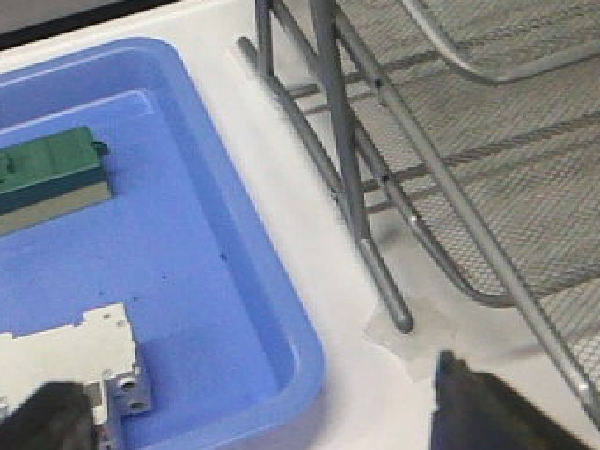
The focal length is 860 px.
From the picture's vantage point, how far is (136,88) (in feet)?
1.978

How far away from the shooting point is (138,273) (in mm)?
488

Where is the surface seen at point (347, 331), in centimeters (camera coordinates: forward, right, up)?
(45.0, 2.5, -5.5)

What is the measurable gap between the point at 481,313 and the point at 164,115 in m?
0.255

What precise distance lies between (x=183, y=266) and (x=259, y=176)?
0.281ft

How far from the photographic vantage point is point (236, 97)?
598 mm

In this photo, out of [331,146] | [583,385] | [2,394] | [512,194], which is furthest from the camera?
[331,146]

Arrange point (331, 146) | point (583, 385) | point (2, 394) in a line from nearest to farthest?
point (583, 385) → point (2, 394) → point (331, 146)

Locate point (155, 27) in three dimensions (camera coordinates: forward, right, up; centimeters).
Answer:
(66.7, -11.2, 15.4)

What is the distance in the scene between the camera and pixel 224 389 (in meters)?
0.428

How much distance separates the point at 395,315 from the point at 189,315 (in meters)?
0.110

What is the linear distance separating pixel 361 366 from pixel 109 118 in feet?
0.869

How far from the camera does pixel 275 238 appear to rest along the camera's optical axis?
50.2 centimetres

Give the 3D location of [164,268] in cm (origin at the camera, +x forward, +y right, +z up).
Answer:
(48.8, -7.7, -2.5)

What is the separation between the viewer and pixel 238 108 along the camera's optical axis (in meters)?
0.591

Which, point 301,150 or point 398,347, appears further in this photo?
point 301,150

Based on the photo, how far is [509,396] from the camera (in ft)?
0.335

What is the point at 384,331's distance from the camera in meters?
0.449

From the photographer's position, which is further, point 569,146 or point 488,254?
point 569,146

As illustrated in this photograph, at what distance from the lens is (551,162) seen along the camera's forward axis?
48.4 cm

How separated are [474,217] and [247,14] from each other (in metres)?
0.398

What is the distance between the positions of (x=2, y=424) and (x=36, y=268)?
16.54 inches
